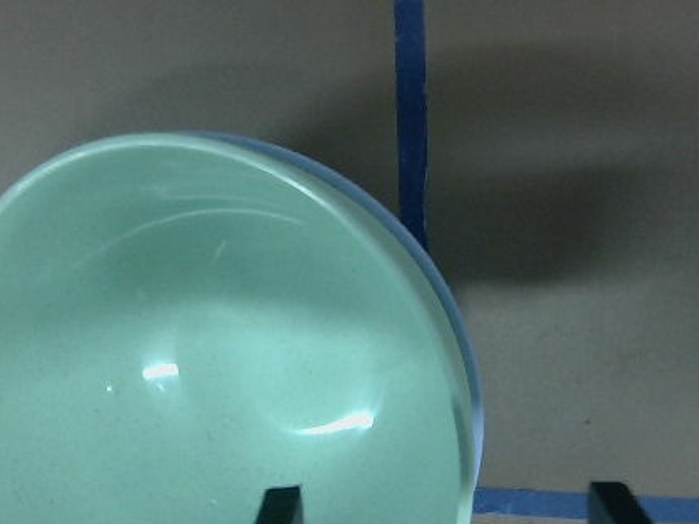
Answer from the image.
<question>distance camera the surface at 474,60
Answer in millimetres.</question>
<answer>248mm.</answer>
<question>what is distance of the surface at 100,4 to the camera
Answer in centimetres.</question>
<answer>Its depth is about 26.9cm.</answer>
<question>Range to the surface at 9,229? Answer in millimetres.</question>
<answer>209mm, roughly.</answer>
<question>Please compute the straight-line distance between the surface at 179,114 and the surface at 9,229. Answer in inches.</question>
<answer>Just about 3.2in.</answer>
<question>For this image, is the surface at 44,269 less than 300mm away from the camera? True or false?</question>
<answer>True</answer>
